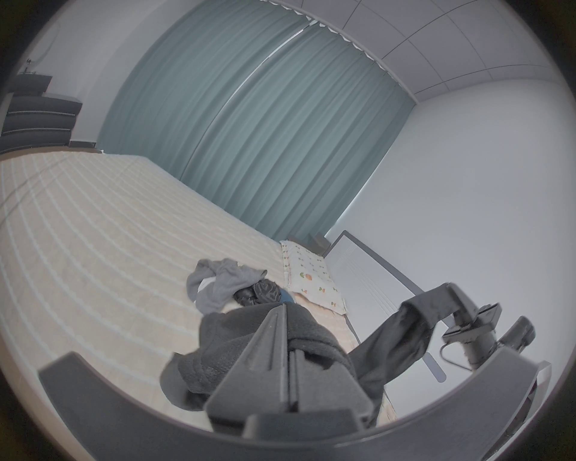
Give me the depth of the surface at (331, 233). Roughly is fine. Use a full sentence.
The image puts the surface at (331, 233) at a depth of 1.7 metres.
Report the depth value at the surface at (261, 202). Roughly is fine. Use a full sentence.
The distance from the camera to the surface at (261, 202) is 1.6 metres.
Give me the range from the camera to the surface at (270, 254). Roughly is fine. Use a full sentence.
Seen from the camera, the surface at (270, 254) lies at a depth of 1.1 metres.
Depth reading at the surface at (229, 133)? Roughly is fine. Use a full sentence.
The estimated depth of the surface at (229, 133) from the camera is 1.3 metres.
How far off is the surface at (324, 176) from whoever took this picture? Roughly is fine. Use a full sentence.
As far as I can tell, the surface at (324, 176) is 1.6 metres from the camera.
Please report the distance between the lens and the surface at (166, 353). Roughly is fine. Use a full sentence.
Relative to the camera, the surface at (166, 353) sits at a depth of 0.2 metres.
